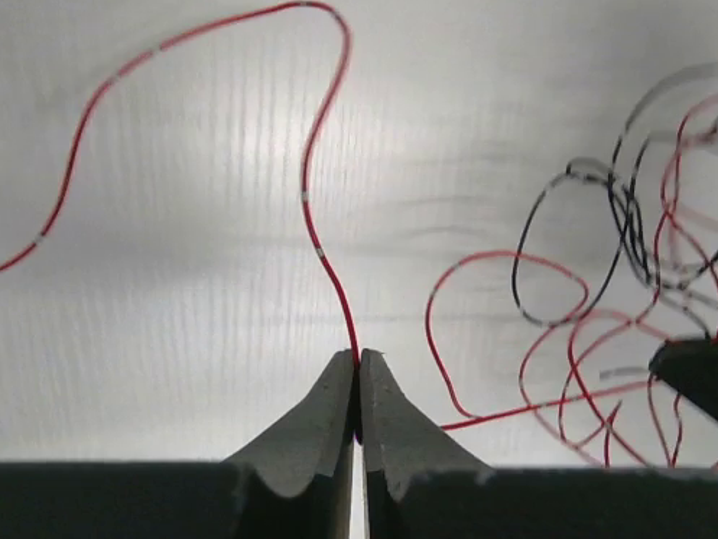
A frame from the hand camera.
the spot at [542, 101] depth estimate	21.9 centimeters
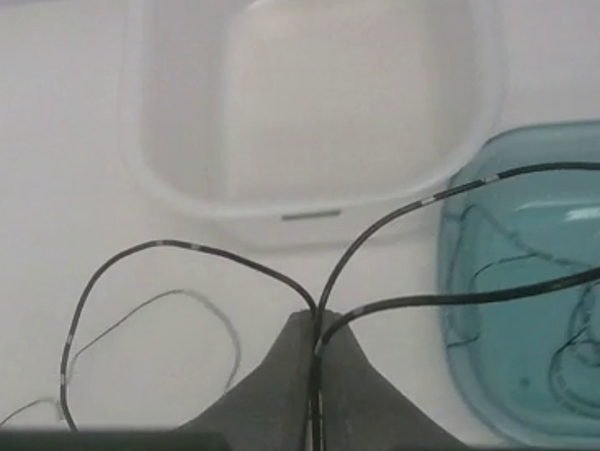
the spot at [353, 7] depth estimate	70.2 centimeters
